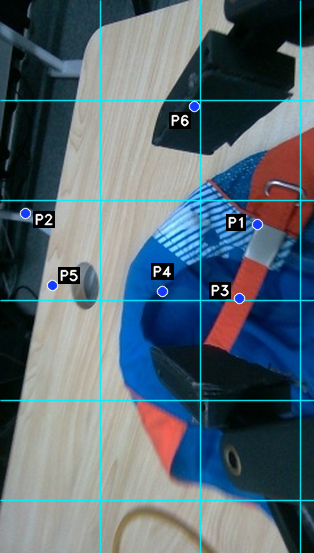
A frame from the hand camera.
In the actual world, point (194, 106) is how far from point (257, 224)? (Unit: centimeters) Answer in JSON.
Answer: {"result_cm": 9.1}
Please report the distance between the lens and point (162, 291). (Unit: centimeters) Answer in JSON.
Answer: {"result_cm": 18.4}
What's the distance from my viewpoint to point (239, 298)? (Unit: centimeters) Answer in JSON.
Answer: {"result_cm": 16.1}
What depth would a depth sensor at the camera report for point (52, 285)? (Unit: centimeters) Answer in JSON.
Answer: {"result_cm": 34.7}
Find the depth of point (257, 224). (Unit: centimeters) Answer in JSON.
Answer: {"result_cm": 15.4}
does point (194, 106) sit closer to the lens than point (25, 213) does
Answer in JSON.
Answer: {"result": true}
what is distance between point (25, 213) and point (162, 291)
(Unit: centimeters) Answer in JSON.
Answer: {"result_cm": 156.8}
